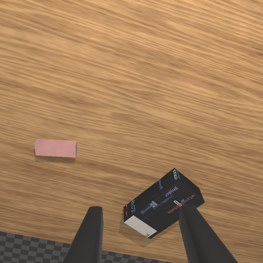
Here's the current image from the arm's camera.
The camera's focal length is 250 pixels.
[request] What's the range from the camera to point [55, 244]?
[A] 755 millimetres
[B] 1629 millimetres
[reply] [B] 1629 millimetres
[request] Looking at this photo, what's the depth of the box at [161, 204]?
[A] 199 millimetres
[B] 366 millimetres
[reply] [B] 366 millimetres
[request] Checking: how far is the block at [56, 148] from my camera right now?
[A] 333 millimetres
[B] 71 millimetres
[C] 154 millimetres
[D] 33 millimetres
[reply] [A] 333 millimetres
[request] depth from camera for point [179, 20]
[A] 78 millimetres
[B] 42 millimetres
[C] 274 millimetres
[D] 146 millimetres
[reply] [C] 274 millimetres
